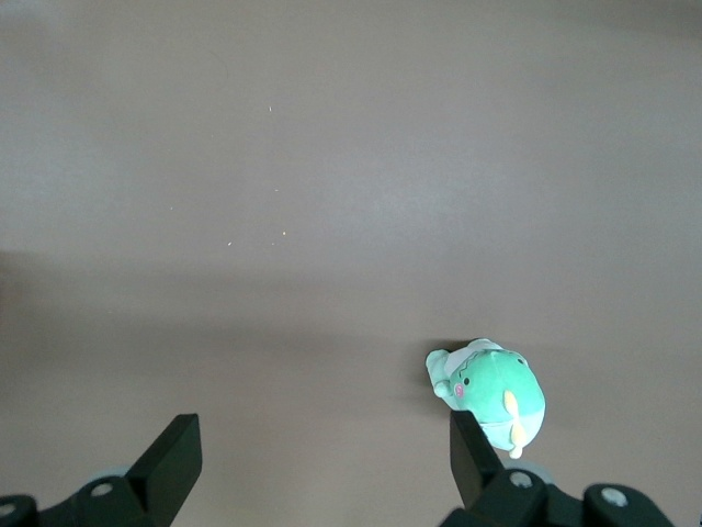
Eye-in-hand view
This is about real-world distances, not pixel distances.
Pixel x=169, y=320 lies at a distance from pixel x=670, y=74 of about 0.821 metres.
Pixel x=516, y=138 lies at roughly 0.618 metres from the camera.
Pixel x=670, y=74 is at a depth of 0.614 metres.
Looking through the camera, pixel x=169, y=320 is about 0.631 metres away.
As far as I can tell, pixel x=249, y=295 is 0.630 metres from the camera.
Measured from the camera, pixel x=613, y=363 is 0.651 metres away.
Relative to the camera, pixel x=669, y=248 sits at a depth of 0.637 metres.
